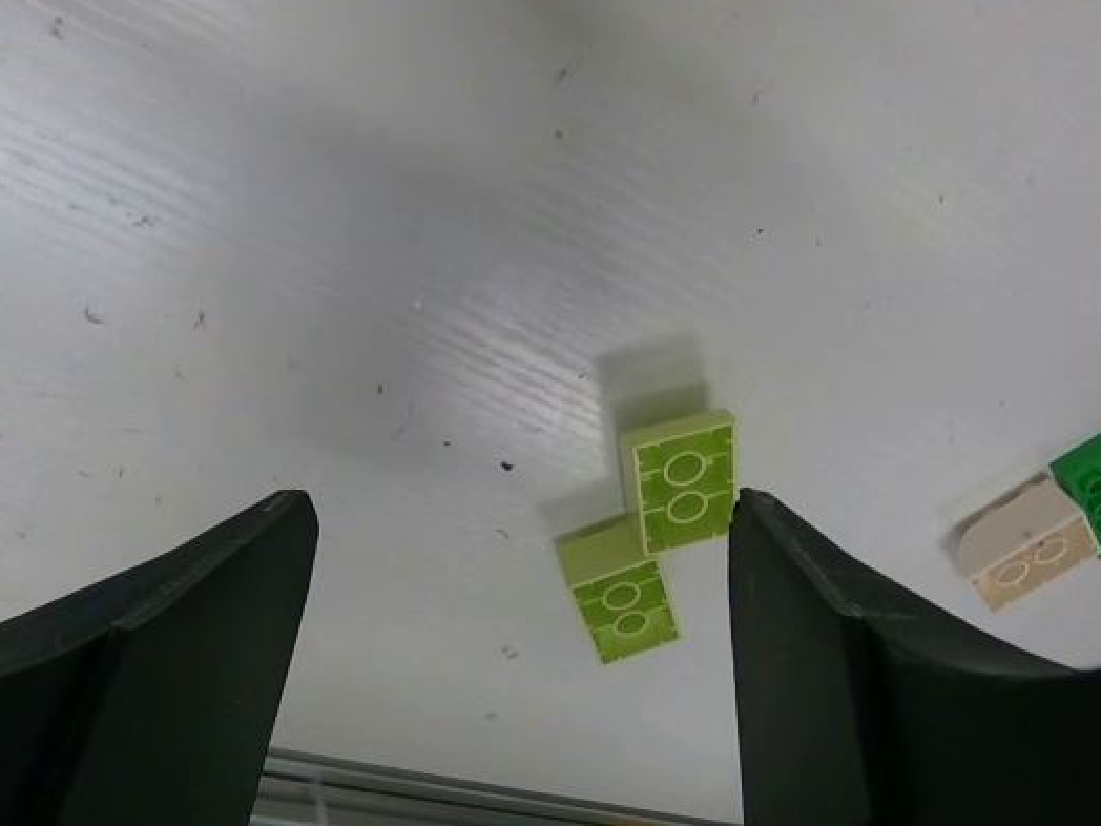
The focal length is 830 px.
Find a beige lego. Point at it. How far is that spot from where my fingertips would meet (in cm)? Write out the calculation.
Where the fingertips would meet: pixel (491, 514), depth ≈ 14.9 cm
Beige lego: pixel (1026, 539), depth ≈ 30.6 cm
Forward = object depth - fingertip depth = 30.6 - 14.9 = 15.7 cm
Right of the fingertips ≈ 19.3 cm
Down from the fingertips ≈ 2.7 cm
Straight-line distance = √(forward² + right² + down²) = √(15.7² + 19.3² + 2.7²) = 25.0 cm
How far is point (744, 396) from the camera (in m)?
0.263
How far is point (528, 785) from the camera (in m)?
0.377
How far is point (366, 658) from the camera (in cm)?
30.4
